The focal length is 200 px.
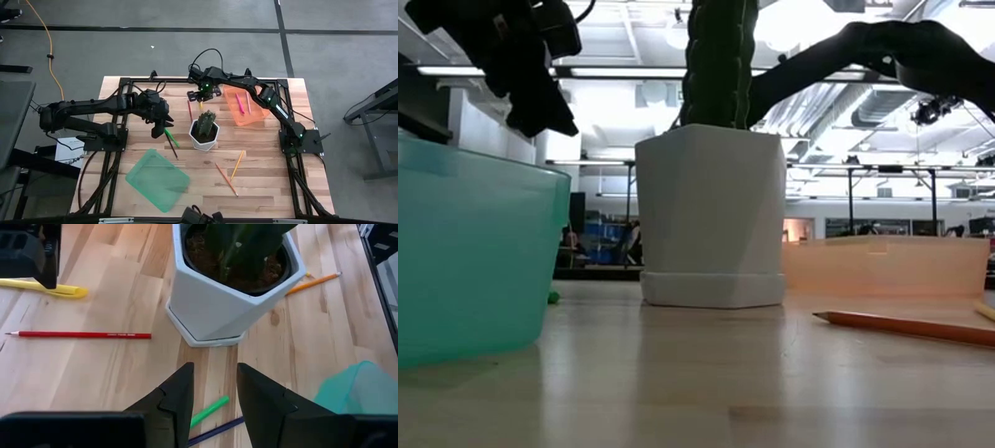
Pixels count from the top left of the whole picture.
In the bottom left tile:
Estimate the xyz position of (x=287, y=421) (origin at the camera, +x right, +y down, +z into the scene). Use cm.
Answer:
(2.5, 2.4, 5.8)

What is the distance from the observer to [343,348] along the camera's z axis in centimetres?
35.5

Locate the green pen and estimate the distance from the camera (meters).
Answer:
[208, 410], 0.257 meters

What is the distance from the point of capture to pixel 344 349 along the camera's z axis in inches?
13.92

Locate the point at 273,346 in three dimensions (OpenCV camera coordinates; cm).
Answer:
(11.8, 1.4, 32.4)

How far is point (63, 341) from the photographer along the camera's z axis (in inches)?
10.09

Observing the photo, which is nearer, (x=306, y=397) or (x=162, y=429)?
(x=162, y=429)

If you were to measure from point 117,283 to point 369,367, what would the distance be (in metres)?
0.375

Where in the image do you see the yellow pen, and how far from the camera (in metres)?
(67, 290), 0.278 metres

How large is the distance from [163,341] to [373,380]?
33.0cm

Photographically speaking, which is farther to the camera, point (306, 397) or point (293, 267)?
point (306, 397)

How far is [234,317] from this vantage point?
0.193 m

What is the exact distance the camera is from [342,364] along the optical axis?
34.0 cm

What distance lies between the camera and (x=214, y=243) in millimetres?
202

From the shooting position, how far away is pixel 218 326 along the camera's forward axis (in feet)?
0.717

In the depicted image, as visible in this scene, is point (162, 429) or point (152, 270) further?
point (152, 270)

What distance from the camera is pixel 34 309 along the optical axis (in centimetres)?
26.4

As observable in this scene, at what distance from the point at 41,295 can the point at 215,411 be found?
0.933 feet

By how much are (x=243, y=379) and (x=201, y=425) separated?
0.185m
